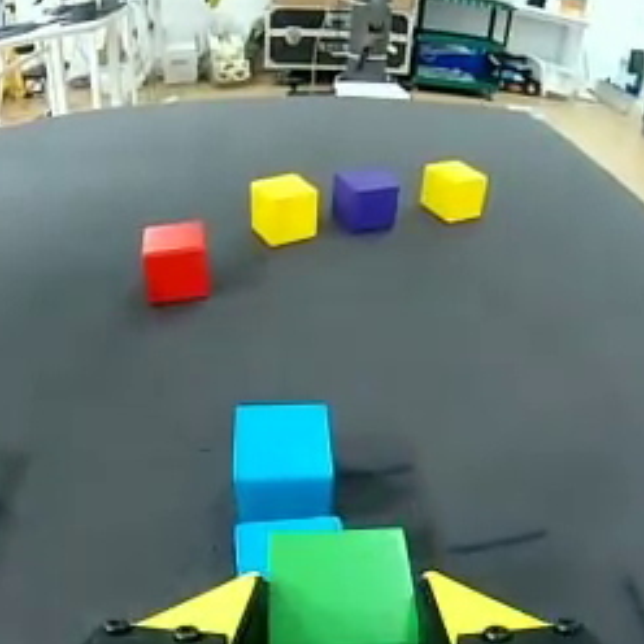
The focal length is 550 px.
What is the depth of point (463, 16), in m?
3.537
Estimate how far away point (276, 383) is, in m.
0.228
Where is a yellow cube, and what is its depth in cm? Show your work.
Position in the image: (284, 198)
Endpoints: (253, 210), (318, 210)
Apparent span = 318 - 253 = 65 px
Actual span: about 3.7 cm
Distance from the camera = focal length * actual span / apparent span = 550 * 3.7 / 65 = 31.3 cm
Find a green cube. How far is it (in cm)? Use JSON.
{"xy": [341, 588], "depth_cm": 10.6}
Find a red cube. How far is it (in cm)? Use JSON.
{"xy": [175, 245], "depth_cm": 24.9}
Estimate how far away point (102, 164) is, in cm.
38.8
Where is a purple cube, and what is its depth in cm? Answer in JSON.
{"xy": [364, 193], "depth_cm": 30.7}
